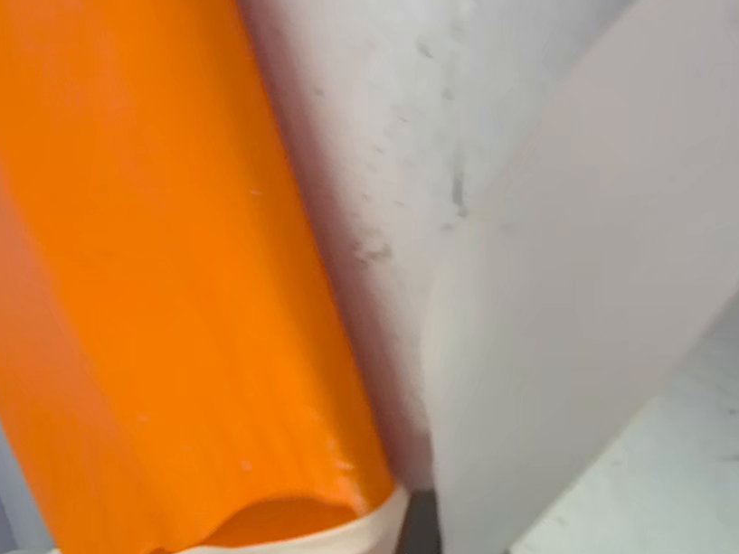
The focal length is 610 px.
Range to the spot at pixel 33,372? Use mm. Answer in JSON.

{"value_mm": 258}

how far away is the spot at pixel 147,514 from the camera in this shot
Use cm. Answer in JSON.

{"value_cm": 22.3}

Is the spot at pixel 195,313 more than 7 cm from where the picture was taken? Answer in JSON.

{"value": true}

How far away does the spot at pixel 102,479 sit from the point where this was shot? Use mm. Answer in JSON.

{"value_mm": 241}

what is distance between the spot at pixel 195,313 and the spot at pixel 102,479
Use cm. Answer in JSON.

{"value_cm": 10.3}

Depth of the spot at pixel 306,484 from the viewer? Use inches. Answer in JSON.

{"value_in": 6.3}

